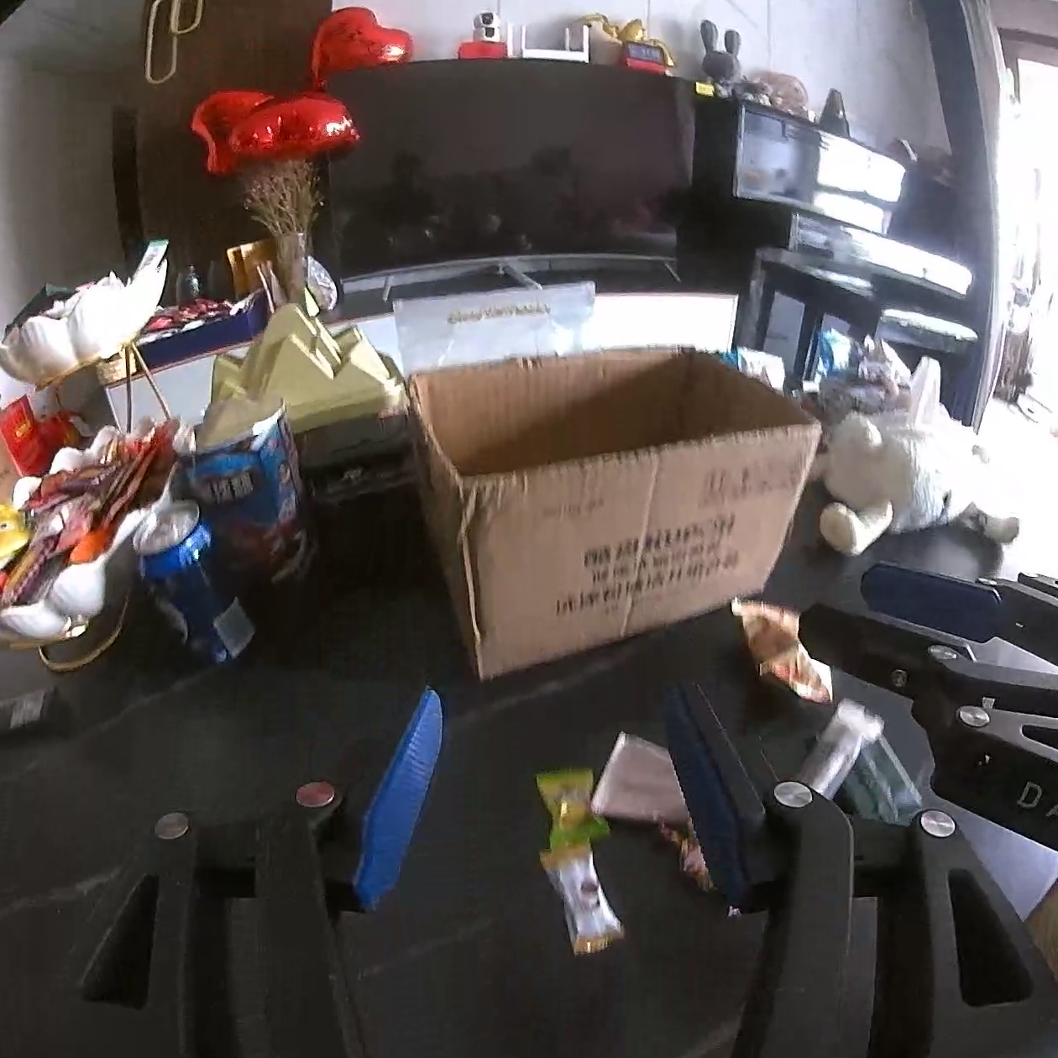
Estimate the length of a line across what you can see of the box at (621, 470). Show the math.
Actual size ~ 20.2 cm
Edge pixels: (588, 354), (666, 623)
Apparent size = sqrt((666 - 588)**2 + (623 - 354)**2) = 280 px
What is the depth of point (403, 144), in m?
1.083
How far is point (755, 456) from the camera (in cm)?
27.4
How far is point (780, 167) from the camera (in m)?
1.252
